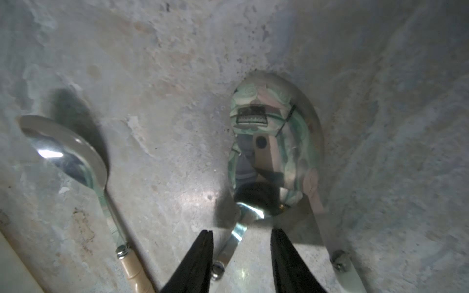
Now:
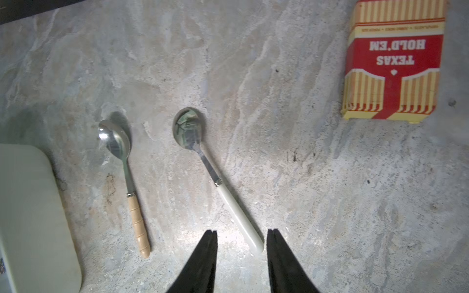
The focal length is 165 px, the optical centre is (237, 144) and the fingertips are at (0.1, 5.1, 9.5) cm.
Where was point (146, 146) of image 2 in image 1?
[140, 169]
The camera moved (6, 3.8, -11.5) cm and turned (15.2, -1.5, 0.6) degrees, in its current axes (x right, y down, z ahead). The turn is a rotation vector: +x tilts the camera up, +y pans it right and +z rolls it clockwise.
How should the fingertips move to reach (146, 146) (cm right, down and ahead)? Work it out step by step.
Match in image 1: (140, 169)
Lens distortion: small
Without the rotation = (140, 169) rotated by (-15.2, 1.5, -0.6) degrees = (139, 217)
Disparity in y = 217 - 146 = 71 px
Pixels from centre = 217 - 144 = 73 px
Depth = (focal length · move down - pixels from centre · move ahead) / disparity = (165 · 3.8 - 73 · (-11.5)) / 71 = (627 - (-839.5)) / 71 = 1466.5 / 71 = 20.7 cm
Right of the camera = (x - centre x) · depth / focal length = (146 - 237) · 20.7 / 165 = -11.4 cm
Down from the camera = (y - centre y) · depth / focal length = (146 - 144) · 20.7 / 165 = 0.3 cm
From the fingertips = (right, down, depth) - fingertips = (-11.4, 0.3, 20.7) - (0.1, 5.1, 9.5) = (-11.5, -4.8, 11.2) cm
Is that point where the fingertips would close? no
